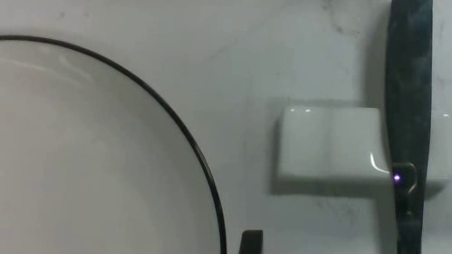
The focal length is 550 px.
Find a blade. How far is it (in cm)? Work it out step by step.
Position in the image: (409, 47)
Edges: (389, 138), (429, 139)
Apparent size = sqrt((429 - 389)**2 + (139 - 138)**2) = 40 px
True size ~ 1.5 cm
Distance = focal length * true size / apparent size = 550 * 1.5 / 40 = 20.6 cm
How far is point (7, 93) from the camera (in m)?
0.233
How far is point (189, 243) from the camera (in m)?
0.221
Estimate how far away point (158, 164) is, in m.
0.227
